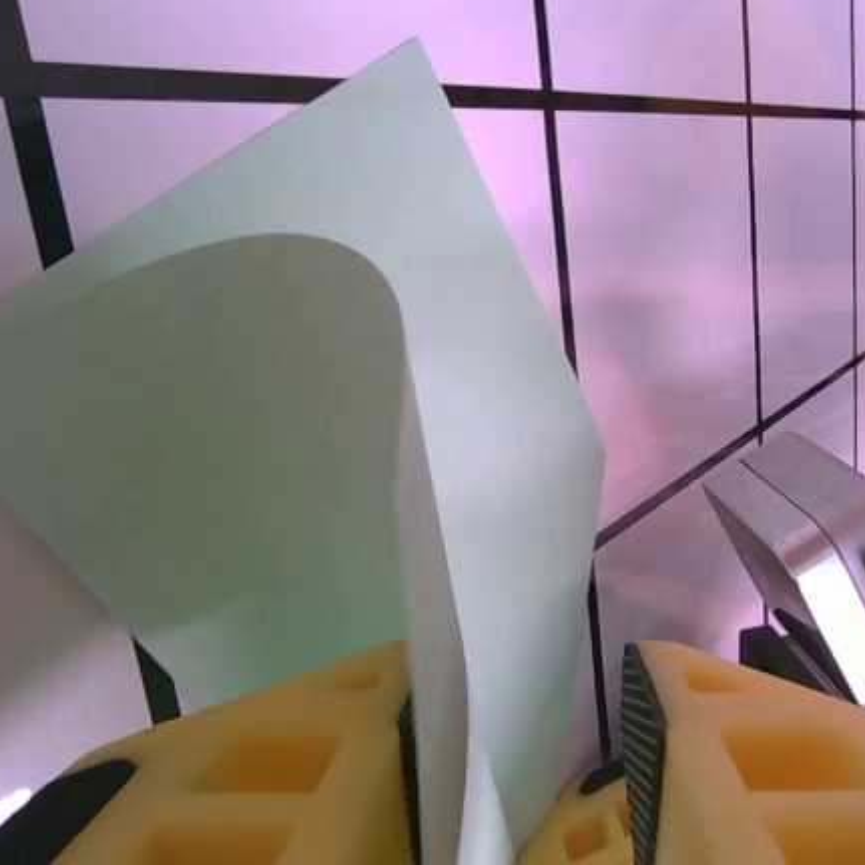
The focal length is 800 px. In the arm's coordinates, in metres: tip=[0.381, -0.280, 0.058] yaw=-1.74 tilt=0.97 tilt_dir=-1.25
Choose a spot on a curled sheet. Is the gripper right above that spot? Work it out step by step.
Curled sheet: pixel (287, 404)
Going straight down, the gripper lands at: (311, 602)
Offset right in the picture ≈ -0.003 m
Offset up in the picture ≈ 0.031 m
Picture right, in the arm's axes = (cos(yaw), sin(yaw)) = (cos(-1.74), sin(-1.74)) = (-0.168, -0.986)
Picture up, in the arm's axes = (-sin(yaw), cos(yaw)) = (0.986, -0.168)
Move = offset right × picture right + offset up × picture up = -0.003 × (-0.168, -0.986) + 0.031 × (0.986, -0.168) = (0.031, -0.002) m
Target = tip + move = (0.381, -0.280) + (0.031, -0.002) = (0.412, -0.282) m
Distance to move = √(0.031² + (-0.002)²) = 0.031 m
Lined up (within 0.02 m)? 0.031 ≥ 0.02, so no
